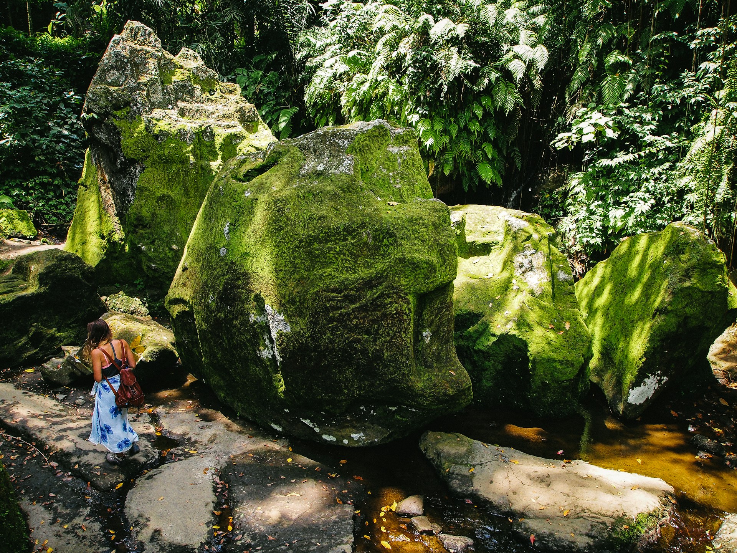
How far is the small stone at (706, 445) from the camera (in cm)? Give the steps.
Endpoints: (691, 438), (726, 453)
Physical size ≈ 36.8 cm
Size in the image = √((726 − 691)² + (453 − 438)²) = 38 px
Focal length ≈ 450 px
Distance from the camera = focal length × physical size / size in the image = 450 × 36.8 / 38 = 435.8 cm
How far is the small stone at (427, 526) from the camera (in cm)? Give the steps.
Endpoints: (412, 517), (437, 534)
Physical size ≈ 22.0 cm
Size in the image = √((437 − 412)² + (534 − 517)²) = 30 px
Distance from the camera = focal length × physical size / size in the image = 450 × 22.0 / 30 = 330.0 cm
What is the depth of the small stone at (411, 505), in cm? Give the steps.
Endpoints: (395, 508), (423, 508)
Physical size ≈ 21.1 cm
Size in the image = 423 − 395 = 28 px
Distance from the camera = focal length × physical size / size in the image = 450 × 21.1 / 28 = 339.1 cm
